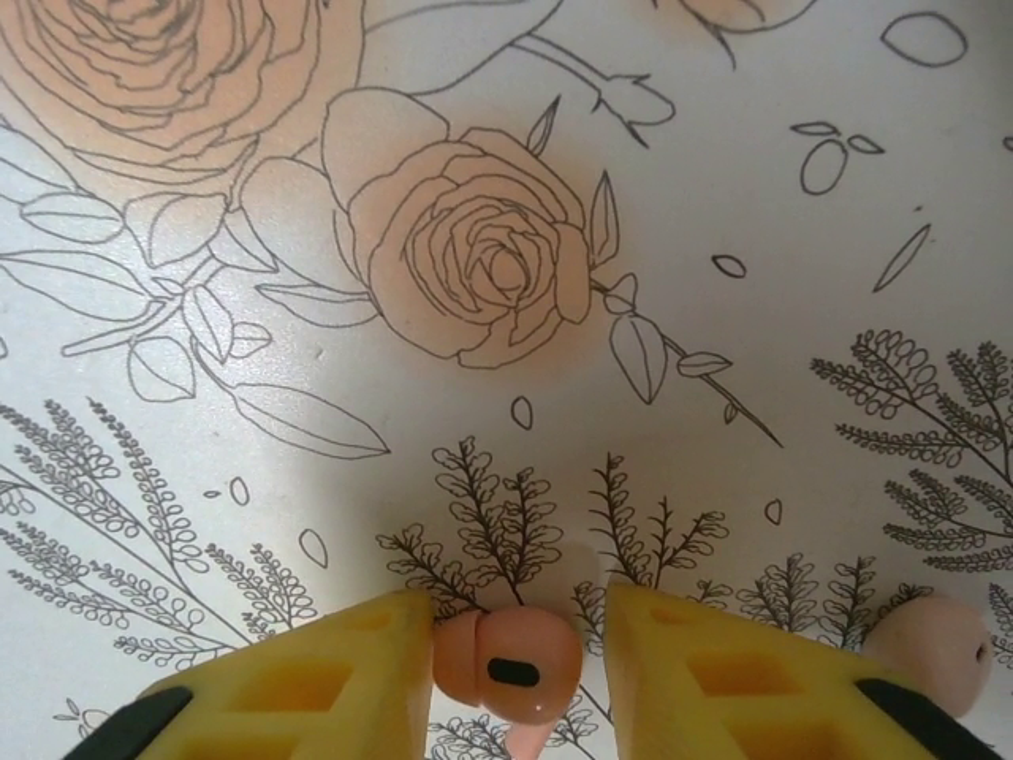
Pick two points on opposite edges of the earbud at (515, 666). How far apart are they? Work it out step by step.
Real size ≈ 2.0 cm
Edges: (459, 615), (564, 711)
Size in pixels = √((564 − 459)² + (711 − 615)²) = 142 px
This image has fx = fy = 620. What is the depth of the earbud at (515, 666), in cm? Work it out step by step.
Depth = focal length × real size ÷ size in pixels = 620 × 2.0 ÷ 142 = 8.7 cm
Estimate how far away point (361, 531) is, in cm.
8.7
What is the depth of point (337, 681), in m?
0.070
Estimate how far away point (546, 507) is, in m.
0.084
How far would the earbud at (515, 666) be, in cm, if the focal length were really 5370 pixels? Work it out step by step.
Depth = focal length × real size ÷ size in pixels = 5370 × 2.0 ÷ 142 = 75.6 cm
